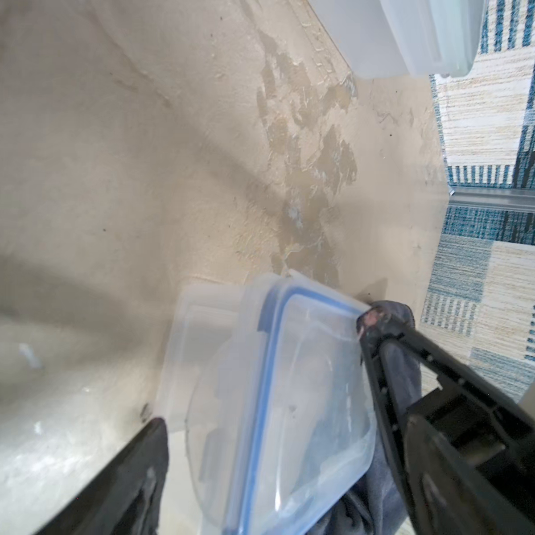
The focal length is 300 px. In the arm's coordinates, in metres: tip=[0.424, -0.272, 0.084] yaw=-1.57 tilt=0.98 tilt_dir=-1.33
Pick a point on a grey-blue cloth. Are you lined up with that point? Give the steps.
Grey-blue cloth: at (370, 511)
Spot straight below the gripper: (178, 366)
Error right in the picture ~ 0.129 m
Error up in the picture ~ -0.184 m
Picture right, in the arm's axes = (cos(yaw), sin(yaw)) = (cos(-1.57), sin(-1.57)) = (0.001, -1.000)
Picture up, in the arm's axes = (-sin(yaw), cos(yaw)) = (1.000, 0.001)
Move = error right * picture right + error up * picture up = 0.129 * (0.001, -1.000) + (-0.184) * (1.000, 0.001) = (-0.184, -0.129) m
Goal = tip + move = (0.424, -0.272) + (-0.184, -0.129) = (0.240, -0.401) m
Length of the move = sqrt((-0.184)**2 + (-0.129)**2) = 0.225 m
Lined up (within 0.02 m)? 0.225 >= 0.02, so no
